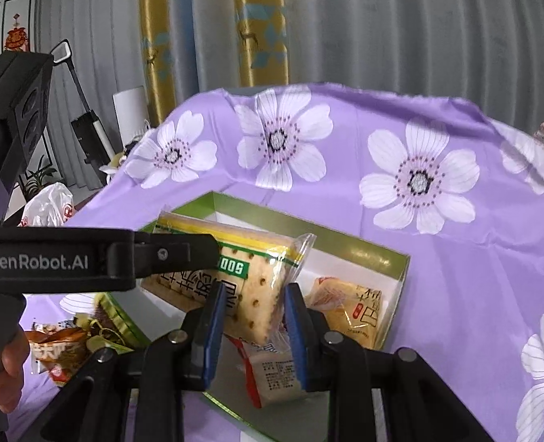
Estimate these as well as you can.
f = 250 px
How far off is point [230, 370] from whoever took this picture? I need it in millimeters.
187
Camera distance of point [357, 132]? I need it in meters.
0.430
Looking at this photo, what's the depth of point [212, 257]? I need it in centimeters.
12.2
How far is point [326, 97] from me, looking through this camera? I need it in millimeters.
443
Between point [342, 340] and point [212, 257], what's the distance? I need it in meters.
0.075
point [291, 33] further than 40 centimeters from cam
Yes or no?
Yes.
